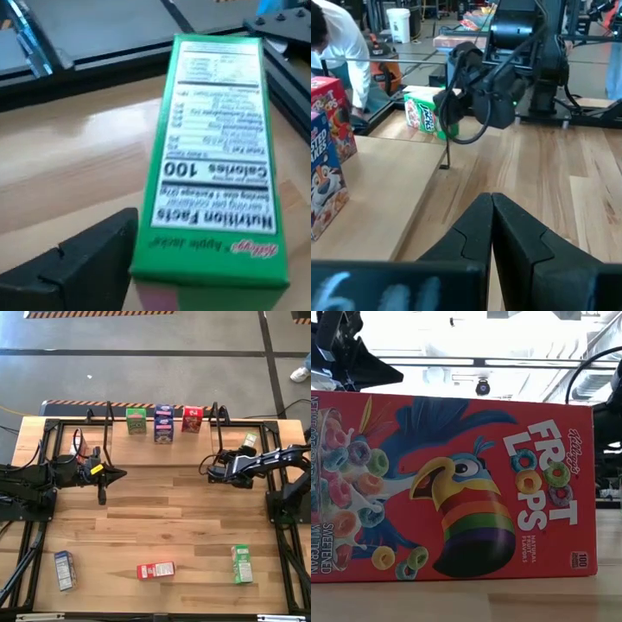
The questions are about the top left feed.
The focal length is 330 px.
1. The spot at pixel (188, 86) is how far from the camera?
Approx. 5.0 inches
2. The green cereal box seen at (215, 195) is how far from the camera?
Approx. 3.8 inches
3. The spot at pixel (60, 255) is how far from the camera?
Approx. 2.8 inches
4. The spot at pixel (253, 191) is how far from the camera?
Approx. 3.7 inches
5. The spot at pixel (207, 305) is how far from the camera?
Approx. 3.8 inches
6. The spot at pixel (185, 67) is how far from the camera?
Approx. 5.3 inches
